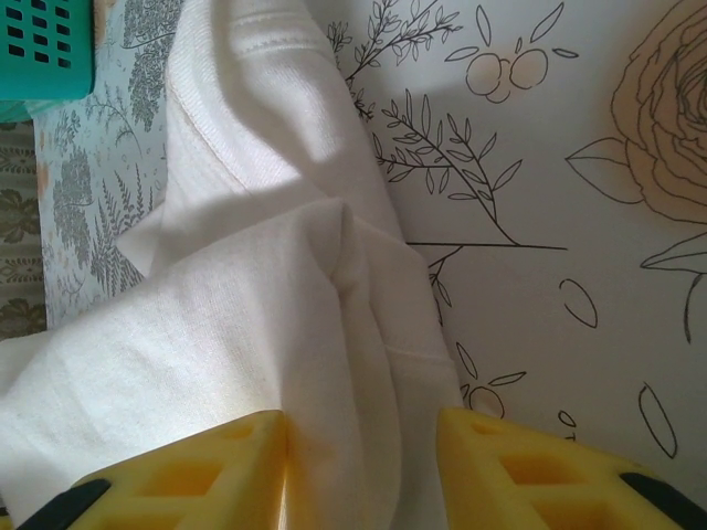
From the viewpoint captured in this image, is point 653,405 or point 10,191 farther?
point 10,191

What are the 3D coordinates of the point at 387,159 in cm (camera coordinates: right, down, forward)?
(0.8, -2.9, 11.9)

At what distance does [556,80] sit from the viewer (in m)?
0.086

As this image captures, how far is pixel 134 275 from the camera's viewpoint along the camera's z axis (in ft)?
0.906

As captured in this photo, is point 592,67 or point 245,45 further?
point 245,45

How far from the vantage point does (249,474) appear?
6.6 centimetres

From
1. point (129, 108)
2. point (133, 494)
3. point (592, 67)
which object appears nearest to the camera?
point (133, 494)

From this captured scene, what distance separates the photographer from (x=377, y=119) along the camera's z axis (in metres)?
0.121

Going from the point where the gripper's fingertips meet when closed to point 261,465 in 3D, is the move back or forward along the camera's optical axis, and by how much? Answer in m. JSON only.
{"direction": "back", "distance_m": 0.020}

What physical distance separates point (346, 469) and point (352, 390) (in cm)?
1.7

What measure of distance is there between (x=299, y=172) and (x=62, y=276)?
43.2 cm

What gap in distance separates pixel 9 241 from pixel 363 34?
617 mm

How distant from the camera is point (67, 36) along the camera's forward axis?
28.8cm

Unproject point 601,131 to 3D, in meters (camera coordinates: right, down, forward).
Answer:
(0.046, -0.025, 0.081)

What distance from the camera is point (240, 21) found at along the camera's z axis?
0.406ft

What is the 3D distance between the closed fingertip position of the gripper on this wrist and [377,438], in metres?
0.010

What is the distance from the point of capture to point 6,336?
21.64 inches

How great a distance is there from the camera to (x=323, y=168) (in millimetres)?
114

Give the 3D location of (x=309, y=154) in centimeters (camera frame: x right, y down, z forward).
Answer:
(-1.3, -3.0, 11.5)

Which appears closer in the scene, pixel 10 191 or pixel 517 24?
pixel 517 24

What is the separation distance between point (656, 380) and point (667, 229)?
0.090 ft

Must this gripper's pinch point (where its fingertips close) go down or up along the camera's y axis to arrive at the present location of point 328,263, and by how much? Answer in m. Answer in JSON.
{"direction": "up", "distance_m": 0.036}

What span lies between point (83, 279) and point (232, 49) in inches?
13.26

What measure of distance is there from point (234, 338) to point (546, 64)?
0.091 metres

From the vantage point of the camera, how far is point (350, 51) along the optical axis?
126 mm

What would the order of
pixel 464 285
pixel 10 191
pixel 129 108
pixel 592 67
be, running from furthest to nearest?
1. pixel 10 191
2. pixel 129 108
3. pixel 464 285
4. pixel 592 67

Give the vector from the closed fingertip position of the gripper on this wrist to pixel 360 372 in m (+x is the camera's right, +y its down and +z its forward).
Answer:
(0.000, -0.010, 0.009)
